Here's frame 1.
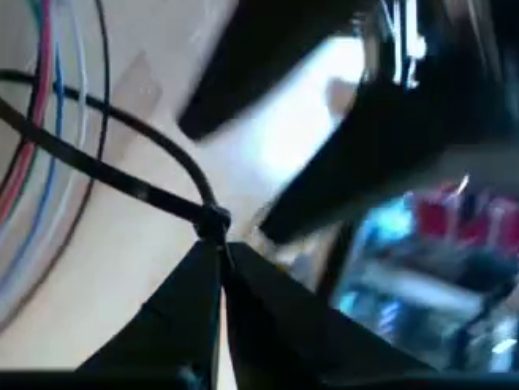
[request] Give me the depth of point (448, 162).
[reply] ~0.145 m
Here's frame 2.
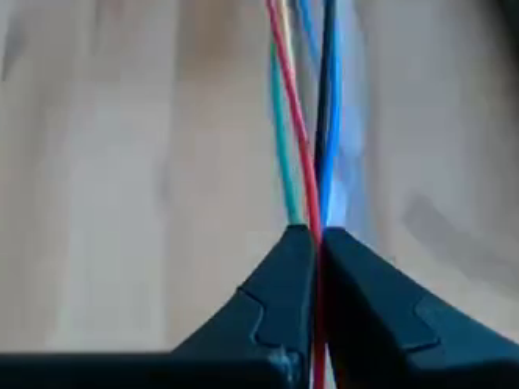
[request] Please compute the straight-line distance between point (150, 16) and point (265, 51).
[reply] ~0.065 m
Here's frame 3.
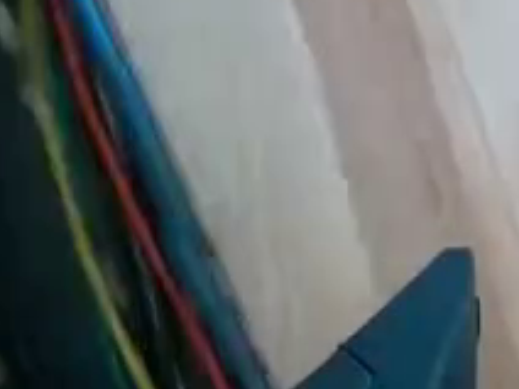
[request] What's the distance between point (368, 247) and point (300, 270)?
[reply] ~0.018 m
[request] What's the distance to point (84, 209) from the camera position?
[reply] ~0.209 m
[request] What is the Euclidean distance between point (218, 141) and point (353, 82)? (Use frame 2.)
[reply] ~0.074 m
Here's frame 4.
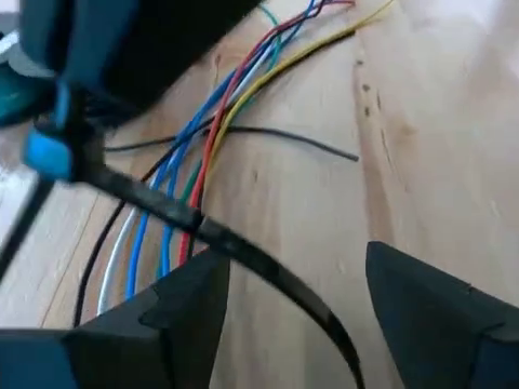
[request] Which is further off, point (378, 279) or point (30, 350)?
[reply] point (378, 279)
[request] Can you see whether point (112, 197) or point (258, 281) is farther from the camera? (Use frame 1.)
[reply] point (112, 197)
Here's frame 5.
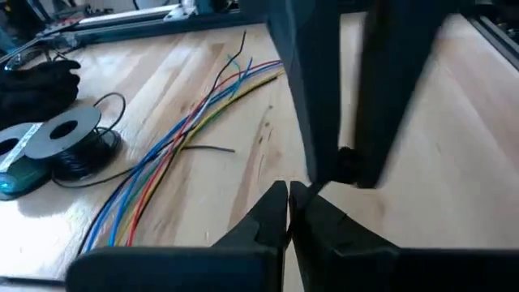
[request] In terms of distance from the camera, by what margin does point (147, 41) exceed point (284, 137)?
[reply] ~0.237 m
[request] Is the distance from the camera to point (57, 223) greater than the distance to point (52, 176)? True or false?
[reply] false
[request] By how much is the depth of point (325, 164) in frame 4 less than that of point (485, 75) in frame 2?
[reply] 0.083 m
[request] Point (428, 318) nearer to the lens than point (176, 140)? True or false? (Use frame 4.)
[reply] true
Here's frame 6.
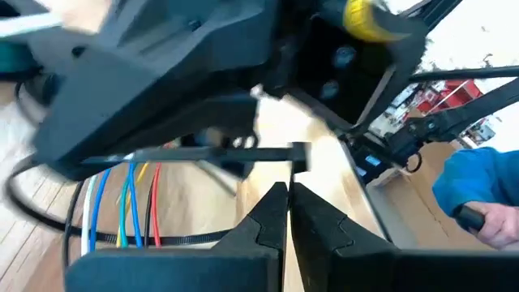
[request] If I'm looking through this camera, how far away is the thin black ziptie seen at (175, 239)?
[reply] ~0.174 m
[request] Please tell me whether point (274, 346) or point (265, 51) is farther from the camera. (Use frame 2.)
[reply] point (265, 51)
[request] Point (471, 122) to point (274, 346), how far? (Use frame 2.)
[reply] ~0.211 m
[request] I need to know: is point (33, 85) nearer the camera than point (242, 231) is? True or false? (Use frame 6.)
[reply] false
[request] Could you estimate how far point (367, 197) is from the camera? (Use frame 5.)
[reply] ~0.176 m
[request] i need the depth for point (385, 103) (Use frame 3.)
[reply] ~0.209 m
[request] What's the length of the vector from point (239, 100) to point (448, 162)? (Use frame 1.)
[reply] ~0.066 m
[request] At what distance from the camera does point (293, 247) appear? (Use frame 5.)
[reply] ~0.161 m
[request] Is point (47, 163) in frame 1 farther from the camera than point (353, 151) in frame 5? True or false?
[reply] true
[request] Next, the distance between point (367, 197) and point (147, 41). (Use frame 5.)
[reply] ~0.460 m
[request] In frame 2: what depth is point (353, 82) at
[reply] ~0.247 m
